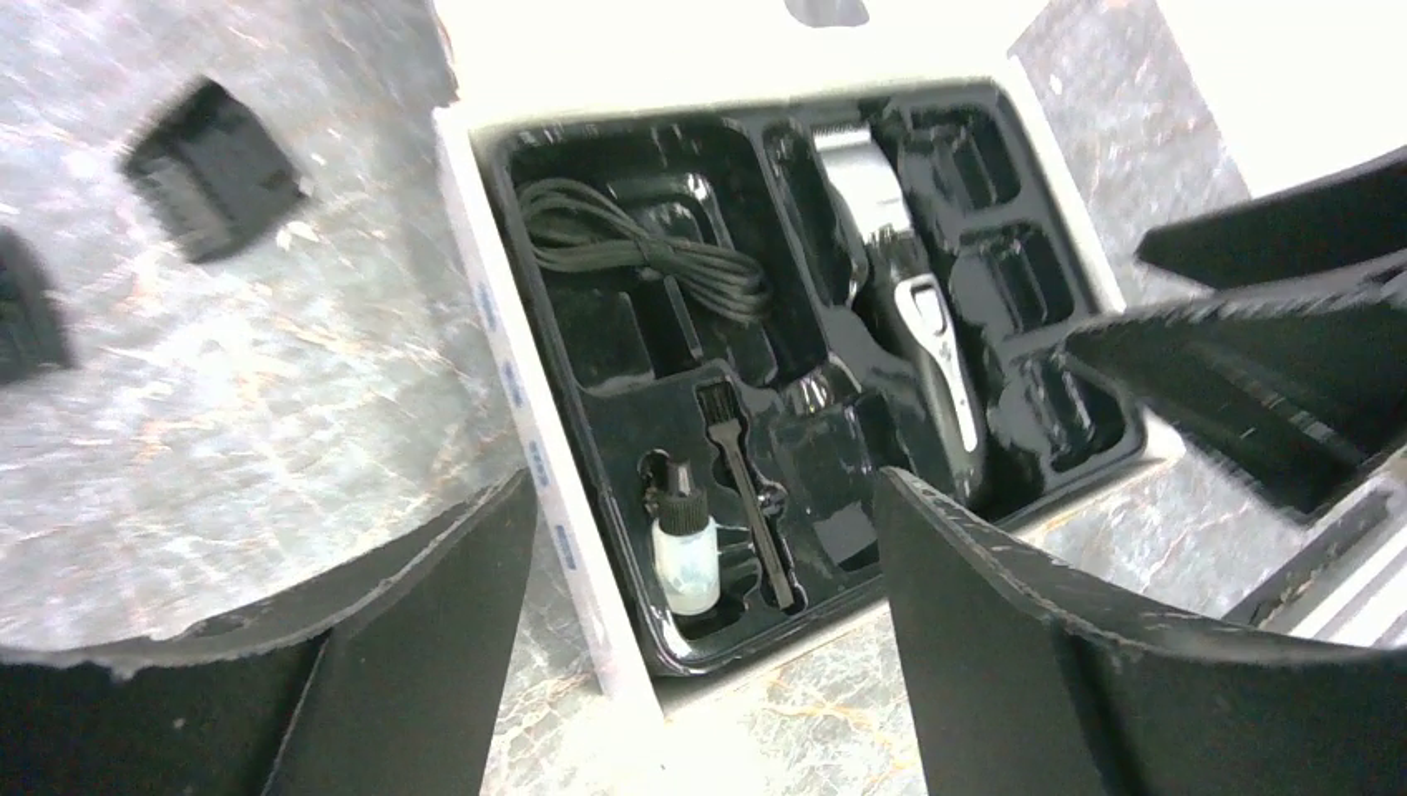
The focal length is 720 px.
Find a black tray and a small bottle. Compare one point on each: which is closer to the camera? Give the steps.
Black tray: pixel (715, 181), depth ≈ 30.8 cm
Small bottle: pixel (686, 529), depth ≈ 23.7 cm
Compare the depths: 23.7 < 30.8
Closer to the camera: small bottle
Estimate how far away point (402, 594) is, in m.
0.085
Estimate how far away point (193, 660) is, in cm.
5.6
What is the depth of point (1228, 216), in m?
0.252
